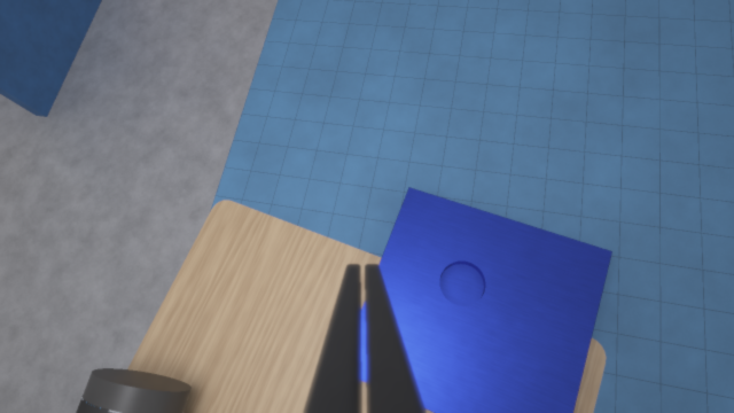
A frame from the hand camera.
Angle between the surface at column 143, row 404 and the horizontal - 41 deg
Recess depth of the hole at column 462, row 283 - 0.5 in
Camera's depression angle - 69 deg
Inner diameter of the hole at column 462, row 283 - 1.3 in
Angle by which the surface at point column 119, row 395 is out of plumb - 76 deg
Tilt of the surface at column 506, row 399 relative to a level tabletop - 0 deg
